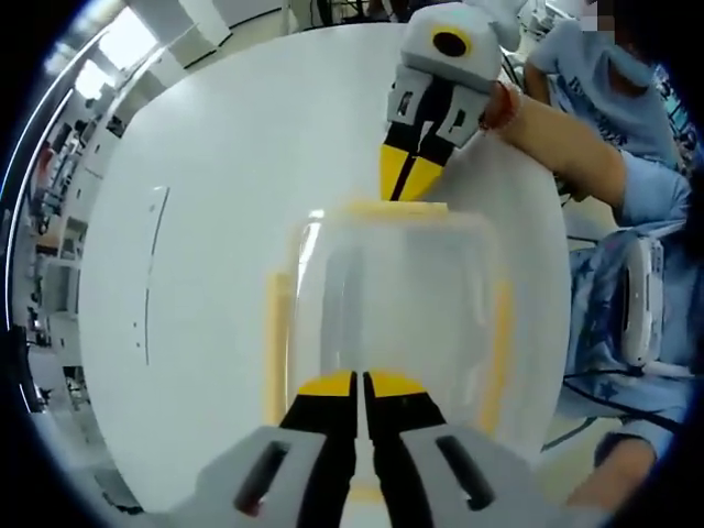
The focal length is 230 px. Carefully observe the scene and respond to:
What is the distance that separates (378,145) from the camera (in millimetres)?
237

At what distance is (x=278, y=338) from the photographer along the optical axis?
0.212 meters

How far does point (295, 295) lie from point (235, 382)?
0.127m

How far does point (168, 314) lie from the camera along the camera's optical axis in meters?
0.236

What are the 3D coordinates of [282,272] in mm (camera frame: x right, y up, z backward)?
(-76, -9, -224)

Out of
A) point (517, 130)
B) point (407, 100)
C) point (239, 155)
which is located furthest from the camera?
point (239, 155)

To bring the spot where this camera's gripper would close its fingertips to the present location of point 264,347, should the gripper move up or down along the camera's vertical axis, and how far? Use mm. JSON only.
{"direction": "down", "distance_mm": 35}

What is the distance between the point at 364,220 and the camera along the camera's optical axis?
0.222 metres

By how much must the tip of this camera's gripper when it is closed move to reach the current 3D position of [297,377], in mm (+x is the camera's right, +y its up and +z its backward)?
(-57, -62, -78)

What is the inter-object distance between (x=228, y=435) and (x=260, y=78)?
0.571 m

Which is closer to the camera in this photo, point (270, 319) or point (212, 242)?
point (270, 319)

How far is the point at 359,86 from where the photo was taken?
262 mm

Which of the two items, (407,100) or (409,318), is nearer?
(407,100)

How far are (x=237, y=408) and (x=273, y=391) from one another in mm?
64

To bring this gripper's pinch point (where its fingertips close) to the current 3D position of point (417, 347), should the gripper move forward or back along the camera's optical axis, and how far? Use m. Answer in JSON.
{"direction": "forward", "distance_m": 0.070}

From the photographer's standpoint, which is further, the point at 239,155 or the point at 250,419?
the point at 239,155

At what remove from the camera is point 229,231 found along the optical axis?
0.794ft

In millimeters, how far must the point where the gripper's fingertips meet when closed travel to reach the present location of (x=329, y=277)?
102

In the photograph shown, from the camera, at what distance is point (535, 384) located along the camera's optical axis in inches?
6.57

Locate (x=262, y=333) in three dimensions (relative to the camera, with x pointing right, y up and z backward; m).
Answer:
(-0.097, -0.072, -0.215)

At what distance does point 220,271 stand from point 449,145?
260 mm

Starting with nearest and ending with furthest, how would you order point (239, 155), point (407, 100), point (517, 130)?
point (407, 100) < point (517, 130) < point (239, 155)

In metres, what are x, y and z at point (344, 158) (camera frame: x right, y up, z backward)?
(-0.015, 0.114, -0.239)

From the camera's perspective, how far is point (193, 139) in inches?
11.63

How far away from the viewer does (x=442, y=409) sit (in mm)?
179

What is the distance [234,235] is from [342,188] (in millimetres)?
134

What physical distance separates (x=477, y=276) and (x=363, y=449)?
0.206m
